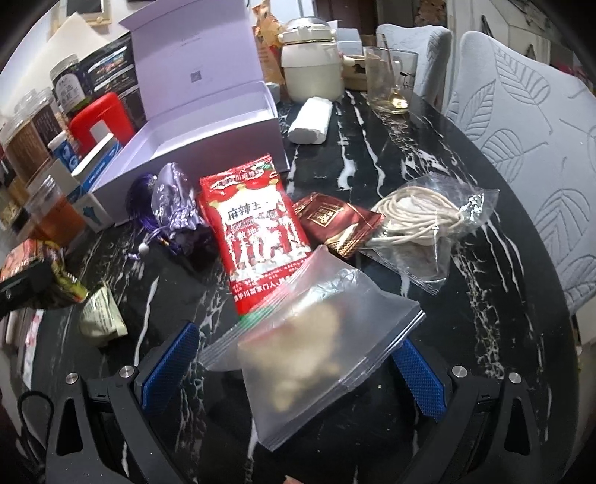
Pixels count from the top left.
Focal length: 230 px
Which of the spot at (x=267, y=152) and the spot at (x=328, y=401) is at the front, depth-wise?
Options: the spot at (x=328, y=401) | the spot at (x=267, y=152)
the spot at (x=328, y=401)
Work out how far the spot at (x=376, y=423) is from the spot at (x=112, y=299).
Options: 16.9 in | 11.7 in | 8.1 in
8.1 in
Along the viewing direction, how far away is the spot at (x=112, y=299)?
Options: 3.7 in | 8.7 in | 5.7 in | 13.5 in
5.7 in
The spot at (x=376, y=423) and the spot at (x=255, y=153): which one is nearer to the camera?
Options: the spot at (x=376, y=423) | the spot at (x=255, y=153)
the spot at (x=376, y=423)
